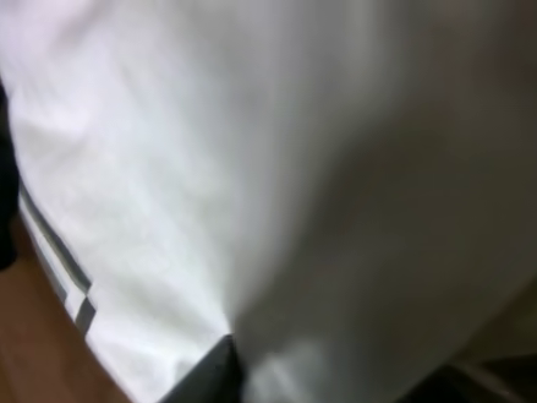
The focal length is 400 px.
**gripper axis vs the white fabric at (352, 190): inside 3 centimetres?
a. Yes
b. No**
b

